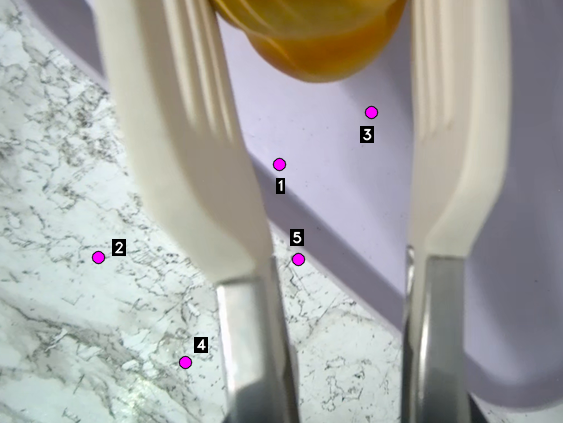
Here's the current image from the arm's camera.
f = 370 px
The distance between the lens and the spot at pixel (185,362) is 7.8 inches.
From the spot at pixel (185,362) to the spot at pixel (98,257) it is 2.5 inches.
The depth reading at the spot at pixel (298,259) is 6.3 inches.
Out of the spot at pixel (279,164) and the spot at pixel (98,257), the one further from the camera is the spot at pixel (98,257).
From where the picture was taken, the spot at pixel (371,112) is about 4.7 inches away.
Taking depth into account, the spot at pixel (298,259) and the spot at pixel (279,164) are 1.7 inches apart.
